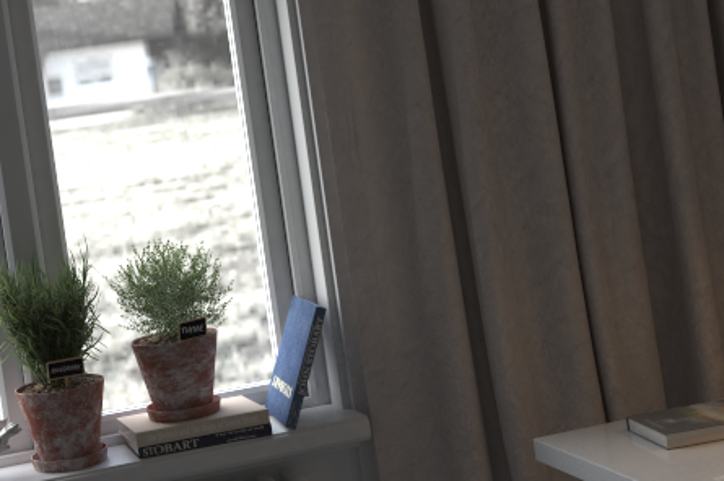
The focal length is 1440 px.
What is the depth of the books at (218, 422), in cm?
255.0
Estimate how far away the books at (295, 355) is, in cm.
260.0
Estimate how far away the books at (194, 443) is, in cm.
255.7
